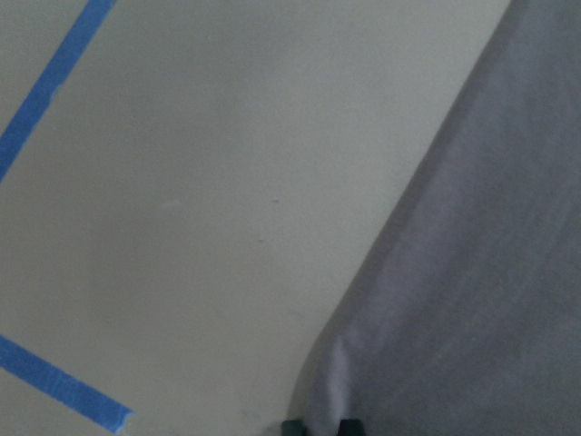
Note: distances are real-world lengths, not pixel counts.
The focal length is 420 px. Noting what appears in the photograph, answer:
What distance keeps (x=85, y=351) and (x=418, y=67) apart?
0.556 ft

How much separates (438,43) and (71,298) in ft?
0.578

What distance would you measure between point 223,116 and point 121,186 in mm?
49

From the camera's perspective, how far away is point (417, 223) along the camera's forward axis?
16.2 centimetres

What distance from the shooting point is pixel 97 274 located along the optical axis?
0.161 metres

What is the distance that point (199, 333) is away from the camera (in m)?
0.158

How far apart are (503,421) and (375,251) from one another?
0.077 metres

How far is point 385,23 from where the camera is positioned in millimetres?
172

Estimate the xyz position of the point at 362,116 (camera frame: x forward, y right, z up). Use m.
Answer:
(0.168, 0.028, 0.041)

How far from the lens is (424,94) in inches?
6.64

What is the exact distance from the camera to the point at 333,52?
0.561 feet

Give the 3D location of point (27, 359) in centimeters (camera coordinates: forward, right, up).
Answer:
(15.7, -9.9, -5.2)

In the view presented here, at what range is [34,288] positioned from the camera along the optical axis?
0.160 meters

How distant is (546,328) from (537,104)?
87 millimetres

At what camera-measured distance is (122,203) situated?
0.164 m

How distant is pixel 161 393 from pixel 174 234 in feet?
0.193

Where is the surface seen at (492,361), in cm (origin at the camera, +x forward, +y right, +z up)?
(15.5, 7.4, -5.2)

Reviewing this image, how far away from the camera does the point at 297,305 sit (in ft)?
0.523
